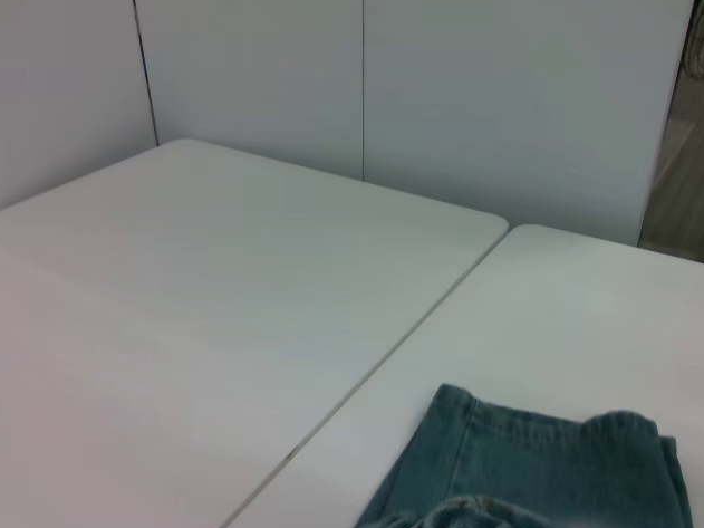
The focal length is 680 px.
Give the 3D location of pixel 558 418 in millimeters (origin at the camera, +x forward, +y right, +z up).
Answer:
(567, 170, -127)

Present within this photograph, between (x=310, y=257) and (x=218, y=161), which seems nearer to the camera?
(x=310, y=257)

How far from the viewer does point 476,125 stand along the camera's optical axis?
90.0 centimetres

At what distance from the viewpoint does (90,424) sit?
562mm

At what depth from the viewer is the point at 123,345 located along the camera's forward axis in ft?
2.151

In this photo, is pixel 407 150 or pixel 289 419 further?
pixel 407 150

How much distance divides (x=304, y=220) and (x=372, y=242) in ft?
0.356

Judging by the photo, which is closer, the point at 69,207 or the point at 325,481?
the point at 325,481

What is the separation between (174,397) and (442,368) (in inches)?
9.46

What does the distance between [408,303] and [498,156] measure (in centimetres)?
29.3

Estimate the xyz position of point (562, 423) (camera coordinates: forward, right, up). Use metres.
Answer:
(0.553, 0.170, -0.129)

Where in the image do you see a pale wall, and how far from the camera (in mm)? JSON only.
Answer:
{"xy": [440, 97], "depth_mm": 906}

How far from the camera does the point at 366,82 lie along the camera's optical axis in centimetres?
94.7

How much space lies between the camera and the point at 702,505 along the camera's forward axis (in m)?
0.493

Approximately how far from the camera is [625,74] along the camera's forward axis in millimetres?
785

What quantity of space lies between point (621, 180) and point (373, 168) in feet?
1.128

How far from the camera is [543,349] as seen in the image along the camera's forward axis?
649mm

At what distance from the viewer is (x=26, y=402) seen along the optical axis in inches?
23.03
